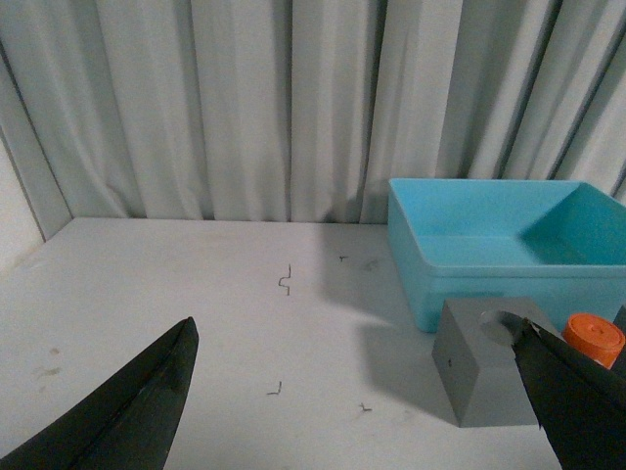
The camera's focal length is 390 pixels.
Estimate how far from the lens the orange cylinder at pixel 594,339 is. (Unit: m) 0.351 m
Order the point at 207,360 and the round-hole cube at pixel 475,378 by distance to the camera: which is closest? The round-hole cube at pixel 475,378
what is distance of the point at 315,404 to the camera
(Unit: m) 0.381 m
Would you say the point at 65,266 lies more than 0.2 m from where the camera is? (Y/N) Y
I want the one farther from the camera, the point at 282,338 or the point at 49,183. The point at 49,183
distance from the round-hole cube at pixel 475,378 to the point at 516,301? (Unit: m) 0.114 m
